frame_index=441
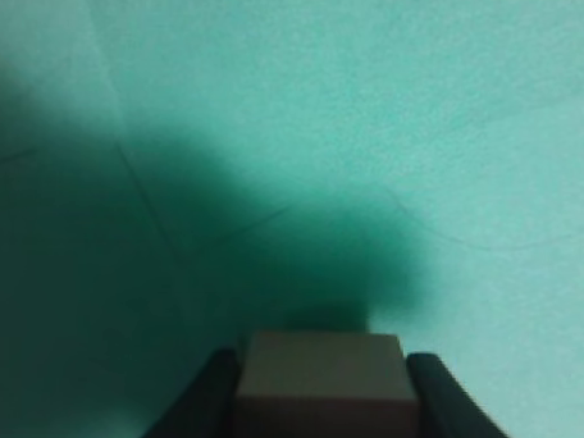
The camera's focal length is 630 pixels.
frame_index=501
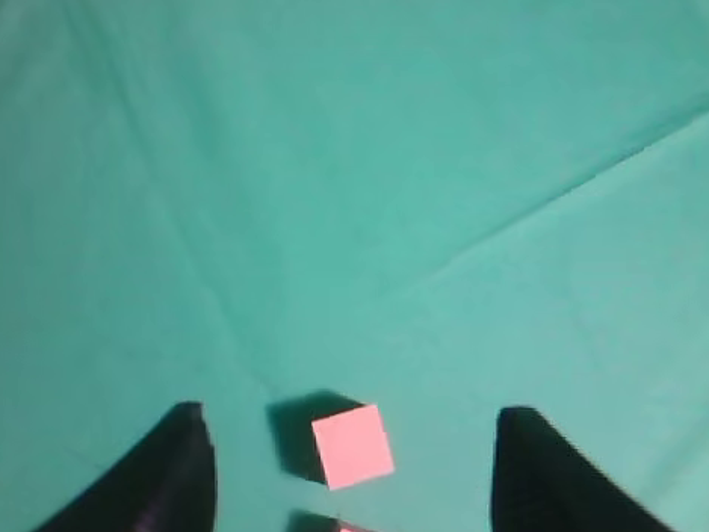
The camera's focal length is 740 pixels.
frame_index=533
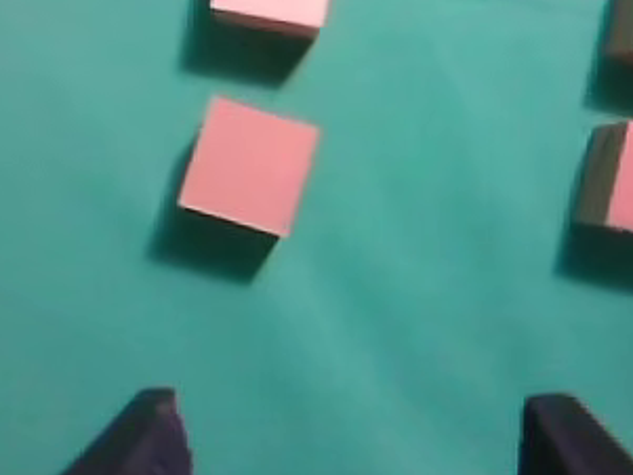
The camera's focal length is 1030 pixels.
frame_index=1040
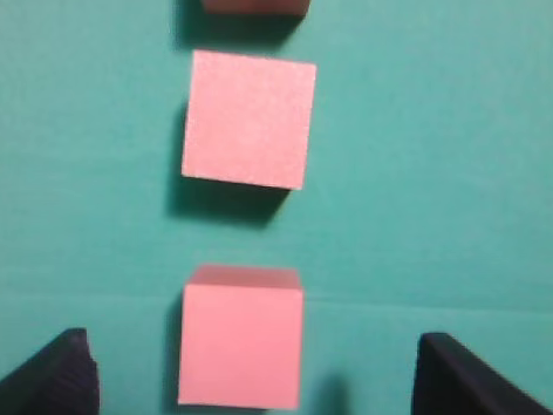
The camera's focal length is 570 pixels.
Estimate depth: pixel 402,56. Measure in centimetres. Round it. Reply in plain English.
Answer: Pixel 402,56 is at a depth of 17 centimeters.
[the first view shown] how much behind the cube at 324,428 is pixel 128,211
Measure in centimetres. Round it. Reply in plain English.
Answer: The depth of pixel 128,211 exceeds that of the cube at 324,428 by 3 centimeters.
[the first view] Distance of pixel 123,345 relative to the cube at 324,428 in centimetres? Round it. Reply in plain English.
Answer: From the cube at 324,428 to pixel 123,345 it is 5 centimeters.
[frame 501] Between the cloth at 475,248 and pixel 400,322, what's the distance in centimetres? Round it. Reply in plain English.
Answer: The straight-line distance between the cloth at 475,248 and pixel 400,322 is 6 centimeters.
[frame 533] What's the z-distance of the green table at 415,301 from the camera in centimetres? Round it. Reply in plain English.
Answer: In camera coordinates, the green table at 415,301 has a depth of 29 centimeters.
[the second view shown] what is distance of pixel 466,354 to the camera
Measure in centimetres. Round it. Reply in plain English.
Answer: The depth of pixel 466,354 is 38 centimeters.
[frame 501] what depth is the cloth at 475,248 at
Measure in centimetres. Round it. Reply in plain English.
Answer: The distance from the camera to the cloth at 475,248 is 39 centimeters.
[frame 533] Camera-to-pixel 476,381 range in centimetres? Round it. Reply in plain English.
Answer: Looking through the camera, pixel 476,381 is about 30 centimeters away.
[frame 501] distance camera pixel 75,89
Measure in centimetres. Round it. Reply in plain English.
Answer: The z-distance from the camera to pixel 75,89 is 39 centimeters.
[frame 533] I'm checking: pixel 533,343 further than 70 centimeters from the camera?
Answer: no
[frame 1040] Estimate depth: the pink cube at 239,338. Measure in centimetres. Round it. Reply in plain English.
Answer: From where the picture was taken, the pink cube at 239,338 is about 14 centimeters away.
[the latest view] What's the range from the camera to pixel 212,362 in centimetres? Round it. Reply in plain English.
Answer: The distance between the lens and pixel 212,362 is 14 centimeters.
